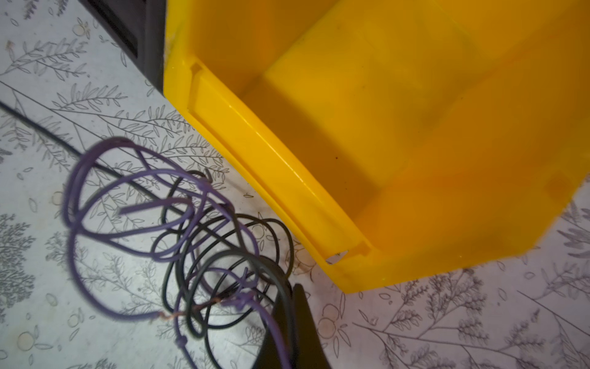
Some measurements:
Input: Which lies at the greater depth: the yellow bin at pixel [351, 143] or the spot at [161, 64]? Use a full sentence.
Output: As for the yellow bin at pixel [351, 143] and the spot at [161, 64], the farther away is the yellow bin at pixel [351, 143].
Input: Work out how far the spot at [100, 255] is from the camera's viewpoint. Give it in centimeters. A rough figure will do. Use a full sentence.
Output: The range from the camera to the spot at [100, 255] is 12 cm.
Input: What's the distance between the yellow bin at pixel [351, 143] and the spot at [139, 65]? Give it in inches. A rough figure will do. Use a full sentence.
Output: The direct distance between the yellow bin at pixel [351, 143] and the spot at [139, 65] works out to 5 in.
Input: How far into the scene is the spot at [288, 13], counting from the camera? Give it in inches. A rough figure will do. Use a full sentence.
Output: The spot at [288, 13] sits 4 in from the camera.
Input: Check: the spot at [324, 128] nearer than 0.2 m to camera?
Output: yes
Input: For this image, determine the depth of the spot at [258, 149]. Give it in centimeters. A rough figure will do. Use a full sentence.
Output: Along the camera's viewing axis, the spot at [258, 149] is 9 cm out.
